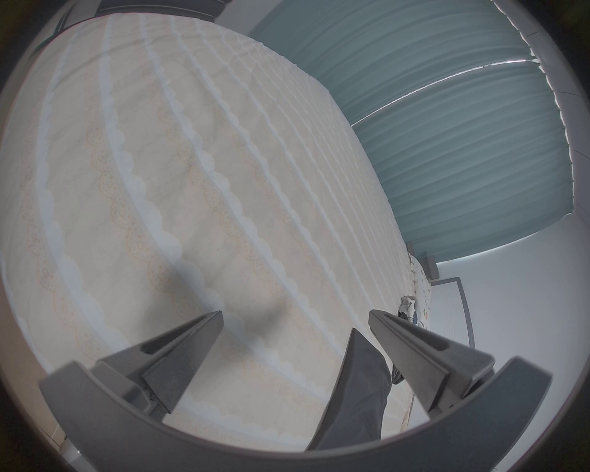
depth of pixel (353, 198)
Report lengths in centimetres. A rough figure will do. -> 45
depth of pixel (362, 132)
Report lengths in centimetres. A rough figure will do. -> 121
depth of pixel (346, 262)
Report lengths in centimetres. A rough figure will do. -> 31
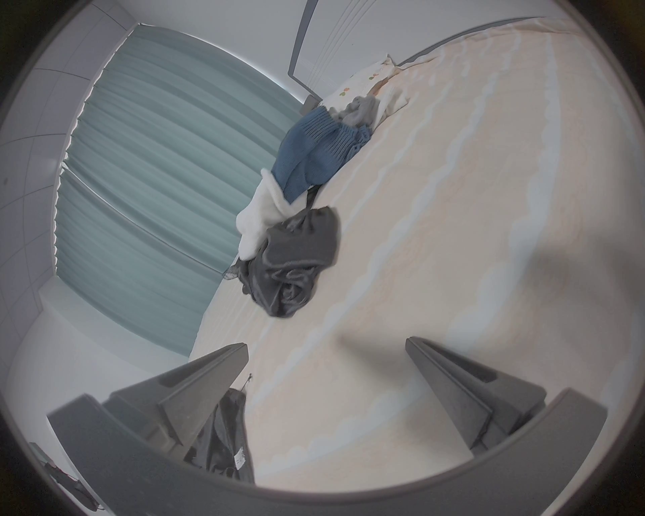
depth of pixel (445, 305)
Report lengths in centimetres. A rough figure will do. -> 8
depth of pixel (294, 415)
Report lengths in centimetres. A rough figure will do. -> 11
depth of pixel (348, 168)
Report lengths in centimetres. A rough figure will do. -> 28
